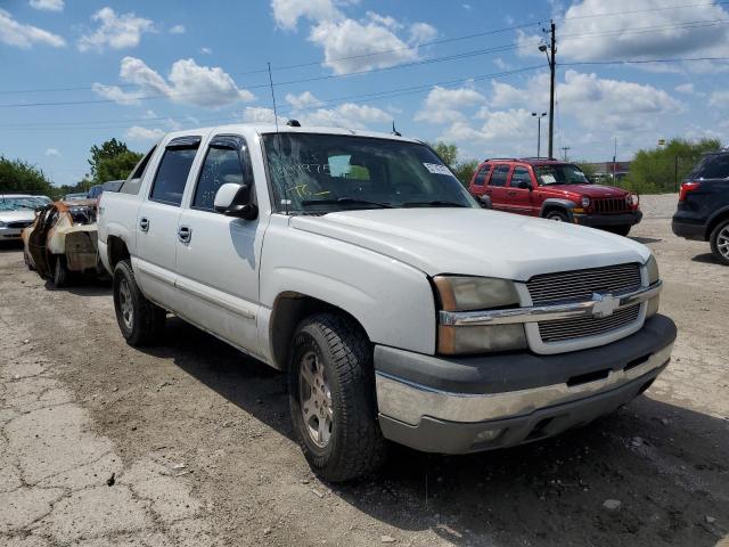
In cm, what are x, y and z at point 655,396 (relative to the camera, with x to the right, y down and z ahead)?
(213, 89, 441)

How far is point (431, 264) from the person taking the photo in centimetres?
259

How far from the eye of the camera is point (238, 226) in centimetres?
371

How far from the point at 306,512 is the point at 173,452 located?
1.08 metres

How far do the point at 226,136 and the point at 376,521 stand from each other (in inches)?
108

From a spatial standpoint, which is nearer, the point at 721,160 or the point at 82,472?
the point at 82,472

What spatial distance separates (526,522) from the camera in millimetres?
2844

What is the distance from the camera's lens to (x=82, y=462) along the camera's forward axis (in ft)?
11.5

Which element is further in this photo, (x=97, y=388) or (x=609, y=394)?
(x=97, y=388)

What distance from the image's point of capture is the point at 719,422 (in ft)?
13.0

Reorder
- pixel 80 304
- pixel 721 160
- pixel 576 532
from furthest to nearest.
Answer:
pixel 721 160, pixel 80 304, pixel 576 532

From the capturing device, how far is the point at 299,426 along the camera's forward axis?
133 inches

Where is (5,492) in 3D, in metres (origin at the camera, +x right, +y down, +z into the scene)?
(-1.89, 1.15, 3.18)

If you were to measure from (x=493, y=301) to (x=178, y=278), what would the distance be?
2686 millimetres

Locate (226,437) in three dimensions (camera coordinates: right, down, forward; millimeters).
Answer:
(-876, 1035, 3822)

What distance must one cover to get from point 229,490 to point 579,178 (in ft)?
41.8

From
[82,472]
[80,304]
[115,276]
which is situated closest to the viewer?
[82,472]

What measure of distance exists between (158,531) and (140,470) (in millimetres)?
666

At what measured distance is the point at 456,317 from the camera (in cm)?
251

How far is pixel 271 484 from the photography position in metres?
3.23

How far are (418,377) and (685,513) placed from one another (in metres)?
1.55

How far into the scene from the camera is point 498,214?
3.94m

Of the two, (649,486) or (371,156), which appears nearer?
(649,486)
